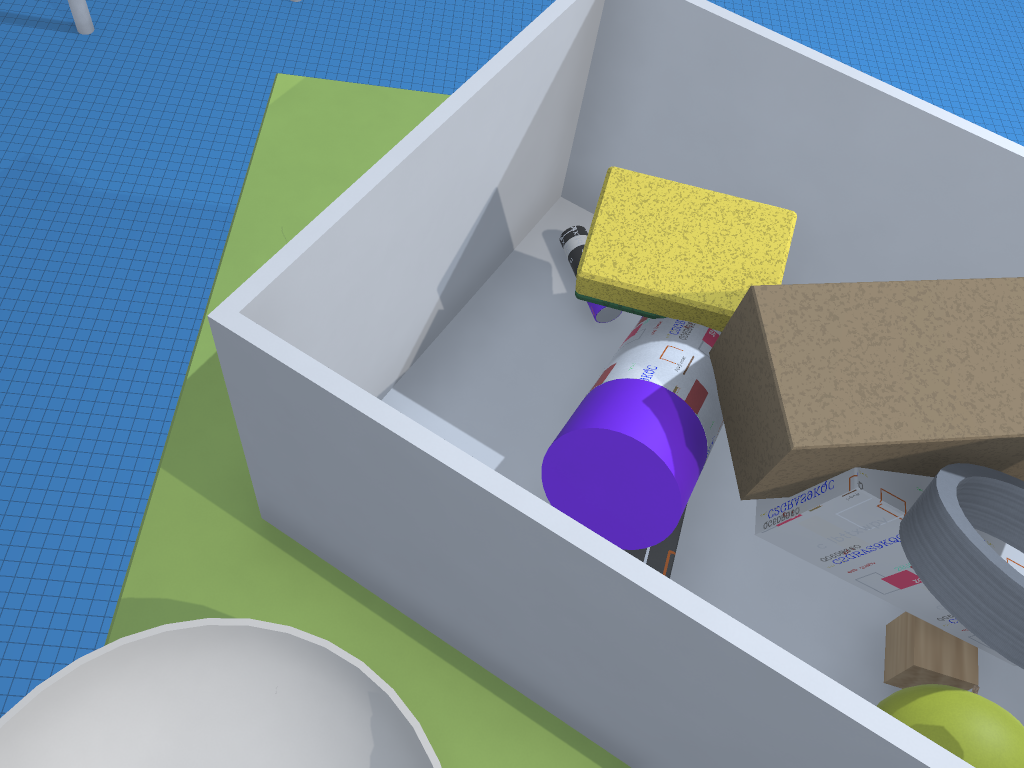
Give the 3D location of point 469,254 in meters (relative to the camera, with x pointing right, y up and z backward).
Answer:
(-0.024, 0.073, -0.508)

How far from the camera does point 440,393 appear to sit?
512 millimetres

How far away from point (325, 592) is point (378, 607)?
0.027 m

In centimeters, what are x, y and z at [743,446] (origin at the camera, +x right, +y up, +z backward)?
(9.6, -2.6, -37.3)

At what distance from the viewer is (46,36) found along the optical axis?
62.28 inches

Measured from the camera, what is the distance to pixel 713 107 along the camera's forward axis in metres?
0.496

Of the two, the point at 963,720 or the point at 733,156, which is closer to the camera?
the point at 963,720

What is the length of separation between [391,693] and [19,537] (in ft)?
2.971

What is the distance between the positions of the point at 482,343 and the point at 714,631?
0.940ft

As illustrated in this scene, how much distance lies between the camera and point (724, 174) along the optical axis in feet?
1.717

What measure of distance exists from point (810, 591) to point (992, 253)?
0.199 meters

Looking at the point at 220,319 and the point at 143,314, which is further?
the point at 143,314

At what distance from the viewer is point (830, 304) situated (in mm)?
357

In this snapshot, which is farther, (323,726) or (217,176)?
(217,176)

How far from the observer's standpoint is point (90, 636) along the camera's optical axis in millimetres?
1037

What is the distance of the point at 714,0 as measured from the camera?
74.02 inches

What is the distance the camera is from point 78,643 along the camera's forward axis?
1031 mm
